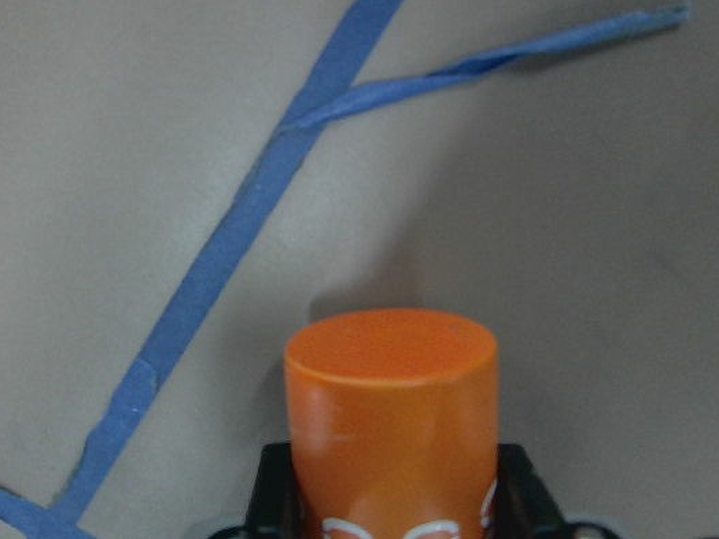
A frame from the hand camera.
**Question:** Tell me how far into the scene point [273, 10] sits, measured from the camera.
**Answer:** about 14.7 cm

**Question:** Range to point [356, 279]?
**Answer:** about 16.2 cm

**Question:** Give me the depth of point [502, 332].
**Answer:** about 16.5 cm

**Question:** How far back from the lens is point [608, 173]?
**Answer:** about 15.5 cm

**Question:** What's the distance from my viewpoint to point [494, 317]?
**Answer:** about 16.4 cm

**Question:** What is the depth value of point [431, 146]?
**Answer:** about 15.4 cm

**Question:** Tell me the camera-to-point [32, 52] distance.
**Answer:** about 14.9 cm

